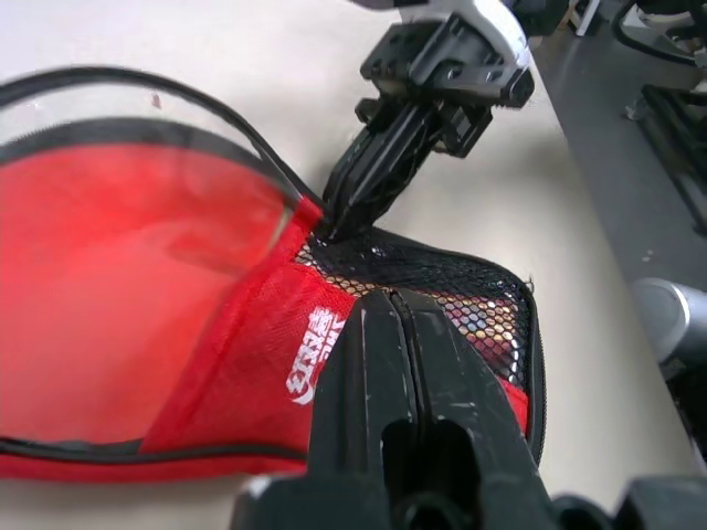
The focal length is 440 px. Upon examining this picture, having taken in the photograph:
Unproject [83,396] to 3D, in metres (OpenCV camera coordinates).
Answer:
(-0.089, 0.043, 0.143)

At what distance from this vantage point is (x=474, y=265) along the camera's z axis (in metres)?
0.190

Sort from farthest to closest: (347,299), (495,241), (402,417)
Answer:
(495,241), (347,299), (402,417)

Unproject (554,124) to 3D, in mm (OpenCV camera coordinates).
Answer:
(155, -110, 333)

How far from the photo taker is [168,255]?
0.178m

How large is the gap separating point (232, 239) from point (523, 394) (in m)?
0.135

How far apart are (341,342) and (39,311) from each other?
5.55 inches

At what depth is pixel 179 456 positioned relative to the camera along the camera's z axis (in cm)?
13.7

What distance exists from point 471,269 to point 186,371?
12.0 cm

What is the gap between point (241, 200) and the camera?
0.679ft

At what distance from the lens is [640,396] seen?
0.193 metres

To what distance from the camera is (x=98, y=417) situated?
0.141 meters

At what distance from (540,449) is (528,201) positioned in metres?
0.157

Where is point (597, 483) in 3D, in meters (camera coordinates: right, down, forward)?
(0.094, 0.084, 0.166)

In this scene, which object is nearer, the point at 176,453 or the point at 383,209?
the point at 176,453

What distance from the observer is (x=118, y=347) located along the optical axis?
154 millimetres

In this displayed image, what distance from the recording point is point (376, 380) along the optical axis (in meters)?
0.065

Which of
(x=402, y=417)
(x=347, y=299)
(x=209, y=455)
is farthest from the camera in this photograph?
(x=347, y=299)

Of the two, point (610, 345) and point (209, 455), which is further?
point (610, 345)

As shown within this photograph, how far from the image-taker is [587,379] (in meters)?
0.195

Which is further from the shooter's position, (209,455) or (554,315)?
(554,315)

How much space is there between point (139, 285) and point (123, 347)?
0.086 ft

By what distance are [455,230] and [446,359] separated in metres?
0.183
